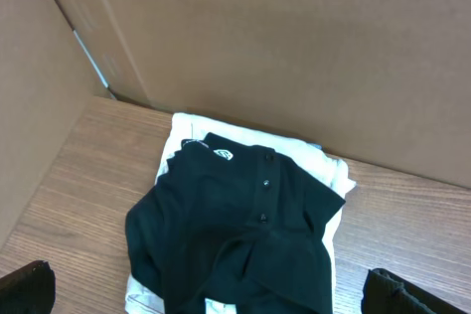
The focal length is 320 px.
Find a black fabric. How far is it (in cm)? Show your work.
Position in the image: (232, 216)
Edges: (126, 230), (326, 251)
Size in the image = sqrt((326 - 126)^2 + (251 - 230)^2) = 201 px
Actual size: about 23.4 cm
Depth = focal length * actual size / size in the image = 320 * 23.4 / 201 = 37.3 cm
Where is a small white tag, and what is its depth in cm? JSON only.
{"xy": [221, 312], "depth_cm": 31.9}
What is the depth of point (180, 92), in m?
0.531
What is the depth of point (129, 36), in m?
0.453
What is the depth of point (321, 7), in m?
0.309
